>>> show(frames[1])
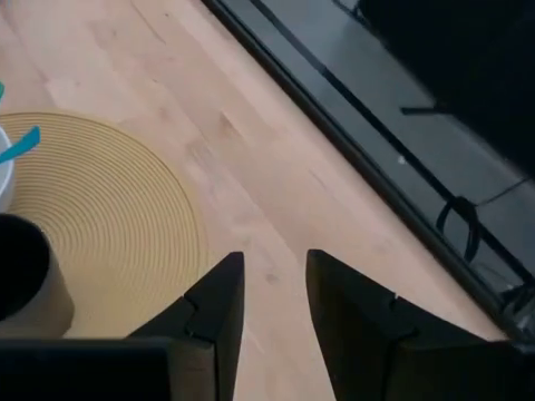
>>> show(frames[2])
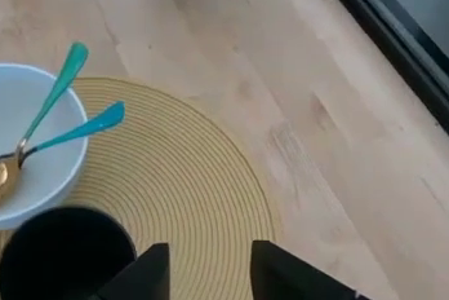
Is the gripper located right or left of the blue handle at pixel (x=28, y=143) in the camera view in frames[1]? right
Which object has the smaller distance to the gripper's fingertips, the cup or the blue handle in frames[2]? cup
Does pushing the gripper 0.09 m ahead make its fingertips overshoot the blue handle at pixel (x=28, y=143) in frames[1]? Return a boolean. false
